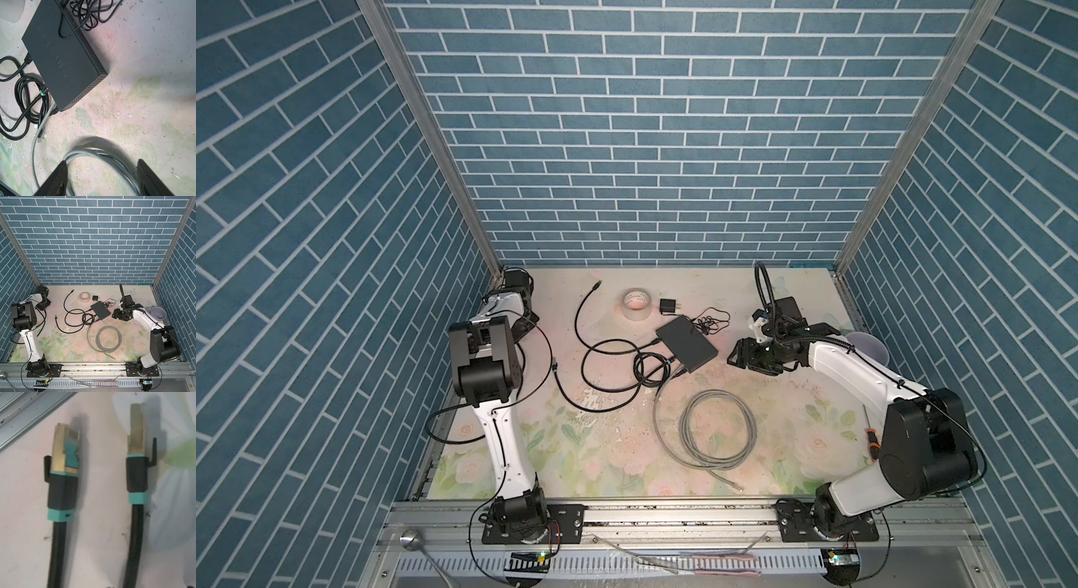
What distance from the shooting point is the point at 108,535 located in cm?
11.1

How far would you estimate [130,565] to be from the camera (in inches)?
4.20

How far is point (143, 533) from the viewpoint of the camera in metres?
0.106

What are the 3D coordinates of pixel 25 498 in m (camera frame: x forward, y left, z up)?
(0.123, 0.037, -0.004)

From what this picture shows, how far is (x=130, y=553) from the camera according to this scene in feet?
0.351

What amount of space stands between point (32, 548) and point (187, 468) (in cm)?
9.3

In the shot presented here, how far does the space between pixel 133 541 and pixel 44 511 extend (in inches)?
2.01

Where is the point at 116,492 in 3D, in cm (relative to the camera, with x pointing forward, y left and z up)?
(10.9, -1.1, -0.1)

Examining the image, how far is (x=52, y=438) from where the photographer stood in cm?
11.8

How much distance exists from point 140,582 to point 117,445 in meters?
0.070

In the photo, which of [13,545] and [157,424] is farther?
[13,545]

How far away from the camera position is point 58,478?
0.361 feet

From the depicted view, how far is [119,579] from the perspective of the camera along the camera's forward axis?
11.1cm

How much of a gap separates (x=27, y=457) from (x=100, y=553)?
0.064 meters

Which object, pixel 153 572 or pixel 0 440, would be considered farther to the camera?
pixel 0 440

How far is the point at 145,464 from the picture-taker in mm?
100

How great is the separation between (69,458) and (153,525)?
2.19 inches

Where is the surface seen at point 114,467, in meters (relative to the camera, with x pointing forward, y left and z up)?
(0.109, -0.009, 0.011)

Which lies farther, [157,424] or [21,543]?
[21,543]

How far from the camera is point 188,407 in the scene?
0.097m

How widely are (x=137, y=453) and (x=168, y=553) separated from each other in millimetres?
53
